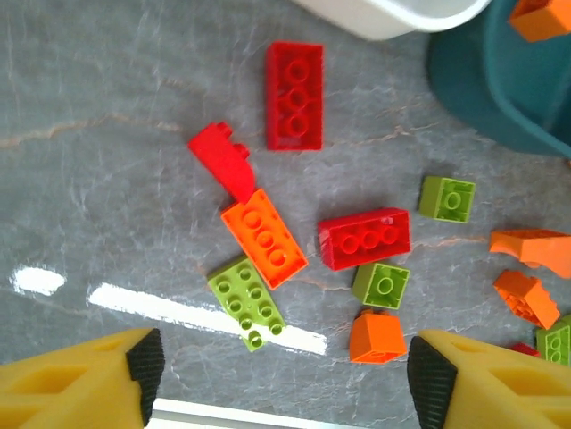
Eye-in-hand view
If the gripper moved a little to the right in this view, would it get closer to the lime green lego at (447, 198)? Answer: yes
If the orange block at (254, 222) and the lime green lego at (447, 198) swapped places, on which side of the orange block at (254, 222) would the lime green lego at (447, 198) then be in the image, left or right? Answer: left
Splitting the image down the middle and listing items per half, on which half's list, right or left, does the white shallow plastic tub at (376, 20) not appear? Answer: left
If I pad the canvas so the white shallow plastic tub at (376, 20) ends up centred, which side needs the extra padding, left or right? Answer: right
